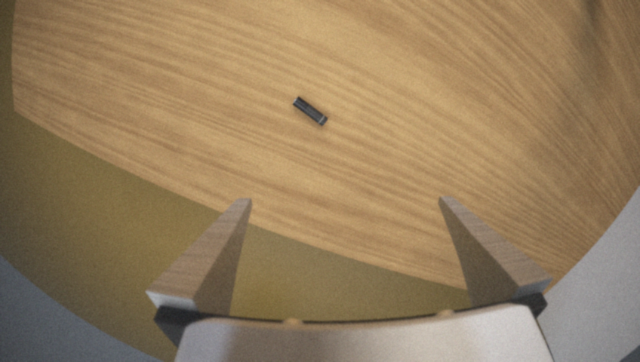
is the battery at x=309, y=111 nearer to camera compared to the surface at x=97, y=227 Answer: yep
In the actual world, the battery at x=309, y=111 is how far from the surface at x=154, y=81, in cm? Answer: 24.3
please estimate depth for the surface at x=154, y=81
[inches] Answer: 13.4
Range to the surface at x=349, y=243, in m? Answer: 0.490
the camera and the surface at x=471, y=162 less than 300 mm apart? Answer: nope
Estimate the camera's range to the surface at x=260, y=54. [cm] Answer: 32.2
